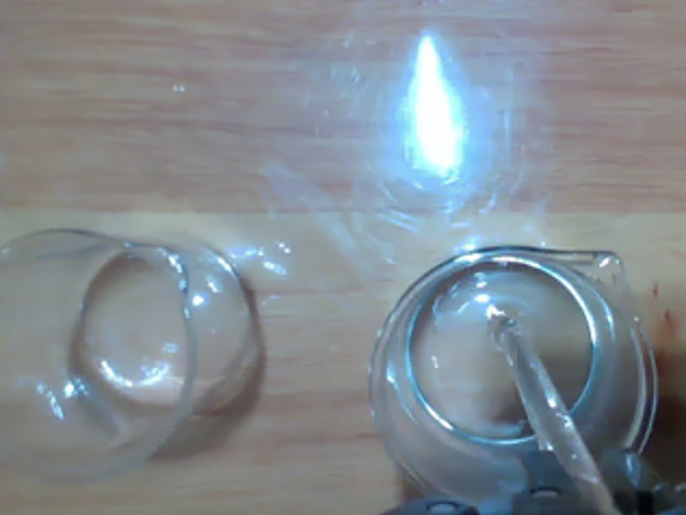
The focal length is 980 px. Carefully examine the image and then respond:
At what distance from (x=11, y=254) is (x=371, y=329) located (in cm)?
15.4

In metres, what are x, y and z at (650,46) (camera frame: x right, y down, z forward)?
(0.124, -0.085, 0.388)

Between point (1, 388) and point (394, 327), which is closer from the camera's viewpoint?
point (394, 327)

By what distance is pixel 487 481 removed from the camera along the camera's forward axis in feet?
1.251

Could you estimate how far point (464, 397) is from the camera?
1.277 ft

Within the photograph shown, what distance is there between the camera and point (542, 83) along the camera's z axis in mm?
394

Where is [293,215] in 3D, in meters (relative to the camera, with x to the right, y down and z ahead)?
(-0.021, -0.018, 0.408)

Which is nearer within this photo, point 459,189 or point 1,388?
point 459,189

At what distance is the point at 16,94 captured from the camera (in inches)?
16.54

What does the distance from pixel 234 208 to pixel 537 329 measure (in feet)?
0.441

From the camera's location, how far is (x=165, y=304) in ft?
1.364

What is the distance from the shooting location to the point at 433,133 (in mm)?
400

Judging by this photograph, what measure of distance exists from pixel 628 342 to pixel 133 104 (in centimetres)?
22.6

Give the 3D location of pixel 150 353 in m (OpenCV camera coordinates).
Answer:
(-0.080, 0.040, 0.418)

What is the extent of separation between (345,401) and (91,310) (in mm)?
113

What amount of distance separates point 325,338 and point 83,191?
0.119 m

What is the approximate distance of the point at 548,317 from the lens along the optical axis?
383 mm

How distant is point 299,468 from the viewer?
412 mm

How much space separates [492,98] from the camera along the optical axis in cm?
39.7

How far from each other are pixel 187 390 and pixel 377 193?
0.115m
